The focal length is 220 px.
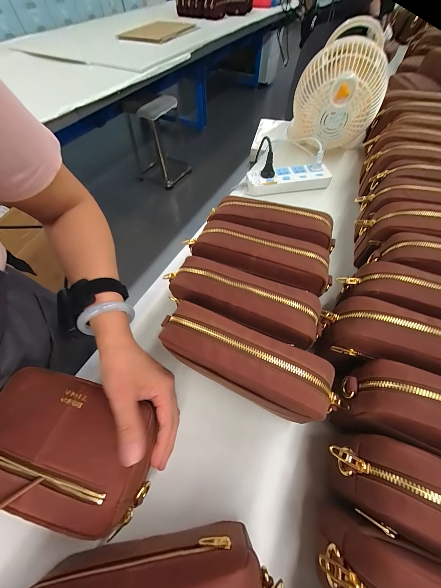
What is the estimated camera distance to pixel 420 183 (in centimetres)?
36.8

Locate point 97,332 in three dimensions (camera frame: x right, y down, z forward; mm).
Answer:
(-145, 45, 263)

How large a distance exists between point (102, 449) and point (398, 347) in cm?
32.6

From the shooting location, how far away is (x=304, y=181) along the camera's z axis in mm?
552

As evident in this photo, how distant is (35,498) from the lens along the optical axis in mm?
214

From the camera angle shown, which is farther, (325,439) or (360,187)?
(360,187)

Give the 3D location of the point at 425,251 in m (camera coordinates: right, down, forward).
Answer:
(0.272, -0.056, 0.296)

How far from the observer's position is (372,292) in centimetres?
27.4

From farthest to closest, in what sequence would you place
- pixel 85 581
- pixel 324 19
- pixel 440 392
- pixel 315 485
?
pixel 324 19 → pixel 315 485 → pixel 440 392 → pixel 85 581

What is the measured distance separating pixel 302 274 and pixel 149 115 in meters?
1.824

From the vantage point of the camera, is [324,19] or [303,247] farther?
[324,19]

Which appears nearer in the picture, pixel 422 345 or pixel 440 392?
pixel 440 392

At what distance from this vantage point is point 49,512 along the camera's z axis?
0.212 metres

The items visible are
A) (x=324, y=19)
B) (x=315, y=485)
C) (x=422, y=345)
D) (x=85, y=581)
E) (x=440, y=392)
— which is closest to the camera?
(x=85, y=581)

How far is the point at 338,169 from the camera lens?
63.3 cm

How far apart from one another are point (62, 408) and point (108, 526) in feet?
0.396

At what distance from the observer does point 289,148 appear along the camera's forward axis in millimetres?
680

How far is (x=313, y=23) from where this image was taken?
951mm

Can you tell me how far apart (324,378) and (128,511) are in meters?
0.241

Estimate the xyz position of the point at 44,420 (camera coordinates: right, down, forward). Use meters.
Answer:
(-0.191, 0.137, 0.243)

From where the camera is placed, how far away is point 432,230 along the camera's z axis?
313 mm

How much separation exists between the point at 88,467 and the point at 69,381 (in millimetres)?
96

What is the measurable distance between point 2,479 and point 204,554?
0.209 meters
